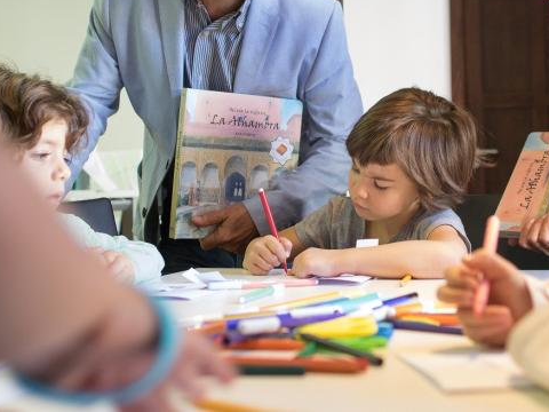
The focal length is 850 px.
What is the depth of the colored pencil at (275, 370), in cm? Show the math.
Edges: (237, 369), (305, 372)
Actual size across the line of sight ≈ 5.5 cm
Size in the image = √((305 - 237)² + (372 - 369)²) = 68 px
Depth = focal length × actual size / size in the image = 850 × 5.5 / 68 = 68.8 cm
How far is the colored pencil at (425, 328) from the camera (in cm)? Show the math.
Edges: (391, 323), (462, 331)
Actual size across the line of sight ≈ 7.3 cm
Size in the image = √((462 - 391)² + (331 - 323)²) = 71 px
Depth = focal length × actual size / size in the image = 850 × 7.3 / 71 = 87.4 cm
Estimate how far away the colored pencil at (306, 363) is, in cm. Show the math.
Edges: (231, 362), (368, 365)
Actual size across the line of sight ≈ 11.2 cm
Size in the image = √((368 - 231)² + (365 - 362)²) = 137 px
Depth = focal length × actual size / size in the image = 850 × 11.2 / 137 = 69.5 cm
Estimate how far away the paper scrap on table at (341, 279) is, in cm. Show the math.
Edges: (316, 279), (371, 280)
Actual size across the line of sight ≈ 8.9 cm
Size in the image = √((371 - 316)² + (280 - 279)²) = 55 px
Depth = focal length × actual size / size in the image = 850 × 8.9 / 55 = 137.5 cm
